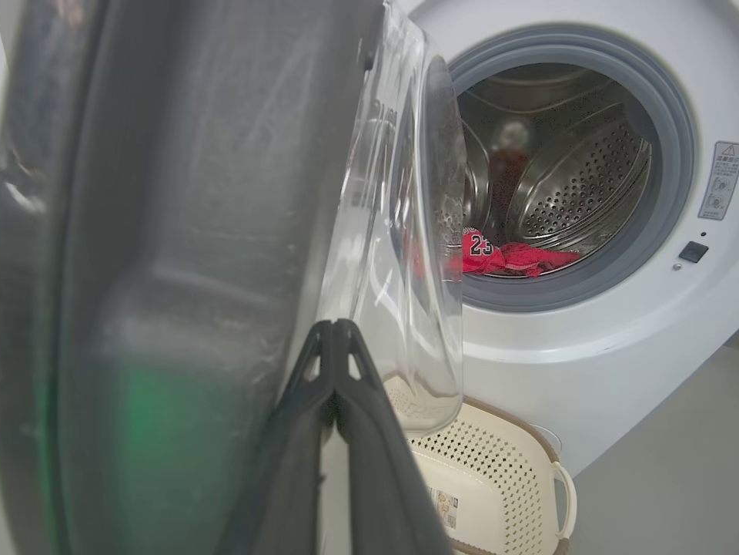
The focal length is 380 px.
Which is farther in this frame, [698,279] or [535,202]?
[535,202]

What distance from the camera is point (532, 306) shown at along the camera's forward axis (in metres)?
0.559

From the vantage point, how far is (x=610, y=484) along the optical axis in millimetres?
749

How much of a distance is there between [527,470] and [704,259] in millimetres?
398

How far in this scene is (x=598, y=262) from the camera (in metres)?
0.522

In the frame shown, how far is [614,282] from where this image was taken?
0.510 m

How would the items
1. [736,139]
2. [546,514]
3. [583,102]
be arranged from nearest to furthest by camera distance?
[736,139]
[546,514]
[583,102]

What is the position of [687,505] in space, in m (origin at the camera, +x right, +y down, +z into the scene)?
(0.639, 0.457, 0.751)

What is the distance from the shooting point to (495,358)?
0.600m

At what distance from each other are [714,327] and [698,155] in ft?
0.713

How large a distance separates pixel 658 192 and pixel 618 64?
15.0 cm

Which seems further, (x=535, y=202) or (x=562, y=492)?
(x=535, y=202)

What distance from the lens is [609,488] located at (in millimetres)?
742

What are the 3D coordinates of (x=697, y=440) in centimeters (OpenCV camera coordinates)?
(78.9, 39.2, 91.5)

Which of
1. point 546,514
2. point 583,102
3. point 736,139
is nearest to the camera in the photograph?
point 736,139

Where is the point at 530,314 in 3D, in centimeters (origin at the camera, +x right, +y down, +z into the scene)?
(23.5, 5.5, 56.8)

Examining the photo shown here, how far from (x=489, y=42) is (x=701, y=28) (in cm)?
19.2

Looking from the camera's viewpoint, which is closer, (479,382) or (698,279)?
(698,279)

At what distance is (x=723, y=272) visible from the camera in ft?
1.504

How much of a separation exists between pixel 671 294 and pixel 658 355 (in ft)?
0.285

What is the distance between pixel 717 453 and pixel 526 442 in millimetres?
639

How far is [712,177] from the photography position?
0.429m

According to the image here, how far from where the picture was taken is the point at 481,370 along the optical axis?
0.616 metres
